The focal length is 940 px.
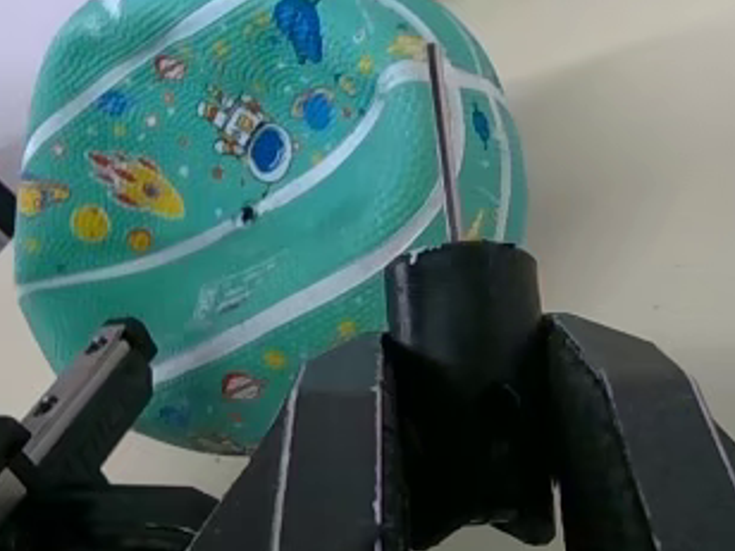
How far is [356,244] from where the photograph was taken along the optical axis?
9.25 inches

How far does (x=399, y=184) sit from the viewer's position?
233 mm

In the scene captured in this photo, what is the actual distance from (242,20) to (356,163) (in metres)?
0.06

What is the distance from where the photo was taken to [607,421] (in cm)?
7.5

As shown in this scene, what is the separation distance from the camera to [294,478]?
71 mm

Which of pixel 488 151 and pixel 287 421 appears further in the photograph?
pixel 488 151

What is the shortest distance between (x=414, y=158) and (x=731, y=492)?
17.2cm

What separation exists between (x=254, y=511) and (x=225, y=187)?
22.7 cm

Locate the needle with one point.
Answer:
[442, 141]

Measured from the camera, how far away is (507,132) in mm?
263

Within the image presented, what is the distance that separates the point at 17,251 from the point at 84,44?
2.78 inches

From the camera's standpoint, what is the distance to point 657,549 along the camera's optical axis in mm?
63

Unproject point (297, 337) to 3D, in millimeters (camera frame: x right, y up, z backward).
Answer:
(-18, -16, -242)

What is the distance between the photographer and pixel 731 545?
64 mm

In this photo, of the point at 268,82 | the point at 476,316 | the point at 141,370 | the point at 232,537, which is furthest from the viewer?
the point at 268,82

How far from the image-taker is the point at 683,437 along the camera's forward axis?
0.236 feet

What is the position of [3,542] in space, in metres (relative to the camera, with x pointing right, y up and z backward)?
(-0.070, -0.051, -0.178)

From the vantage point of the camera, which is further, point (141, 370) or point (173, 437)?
point (173, 437)
